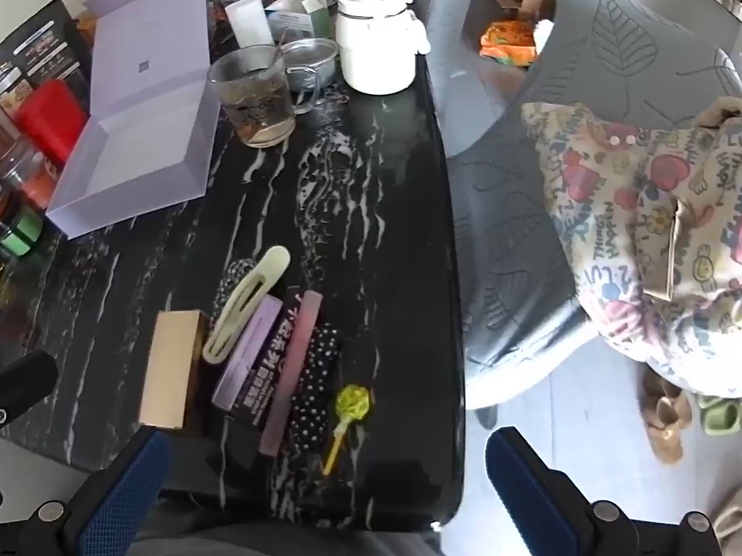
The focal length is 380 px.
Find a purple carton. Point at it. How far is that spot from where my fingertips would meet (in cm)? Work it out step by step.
Where the fingertips would meet: pixel (332, 421), depth ≈ 12.9 cm
Purple carton: pixel (246, 361), depth ≈ 27.8 cm
Ahead = object depth - fingertip depth = 27.8 - 12.9 = 14.9 cm
Right of the fingertips ≈ -6.2 cm
Down from the fingertips ≈ -0.2 cm
Total distance = √(ahead² + right² + down²) = √(14.9² + (-6.2)² + (-0.2)²) = 16.1 cm
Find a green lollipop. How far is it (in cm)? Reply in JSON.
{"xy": [350, 411], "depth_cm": 27.4}
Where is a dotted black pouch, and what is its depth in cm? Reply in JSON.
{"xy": [314, 389], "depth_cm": 29.1}
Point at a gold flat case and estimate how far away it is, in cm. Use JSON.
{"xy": [171, 368], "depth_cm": 29.5}
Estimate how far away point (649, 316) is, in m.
0.218
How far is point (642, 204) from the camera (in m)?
0.204
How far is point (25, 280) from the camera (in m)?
0.464
